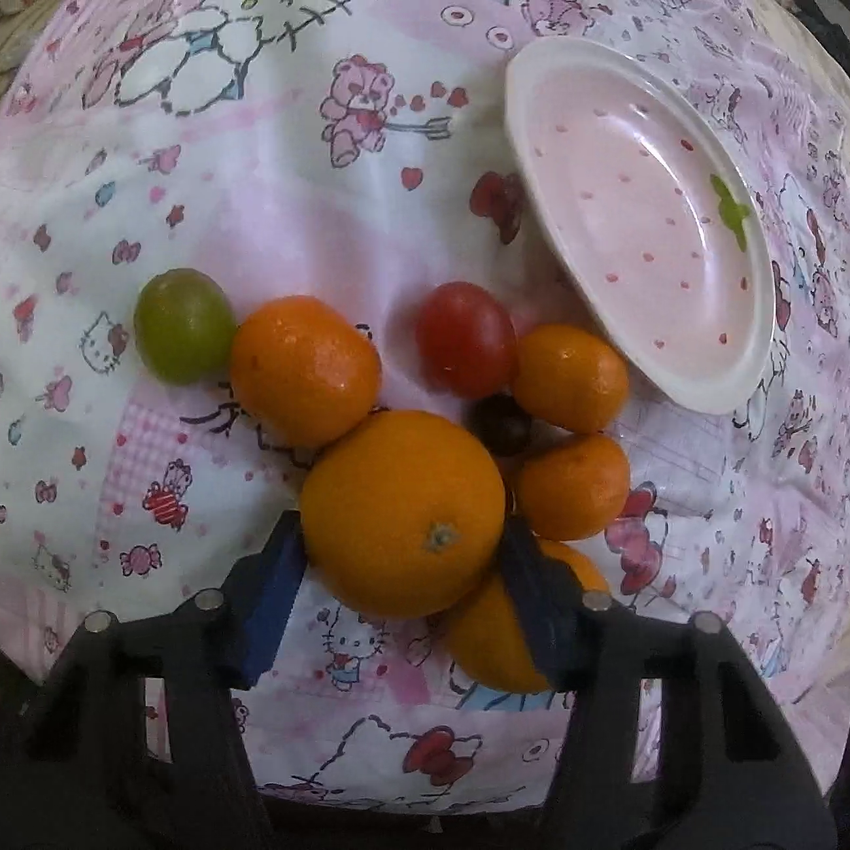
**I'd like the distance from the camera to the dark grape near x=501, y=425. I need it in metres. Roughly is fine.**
0.14 m

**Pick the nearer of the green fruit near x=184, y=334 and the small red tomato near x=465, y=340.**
the green fruit

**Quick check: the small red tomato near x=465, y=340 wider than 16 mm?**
yes

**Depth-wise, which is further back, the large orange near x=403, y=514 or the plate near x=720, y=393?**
the plate

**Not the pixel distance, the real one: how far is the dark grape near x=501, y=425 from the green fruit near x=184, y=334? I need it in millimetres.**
109 mm

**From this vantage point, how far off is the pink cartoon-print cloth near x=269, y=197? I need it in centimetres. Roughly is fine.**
11 cm

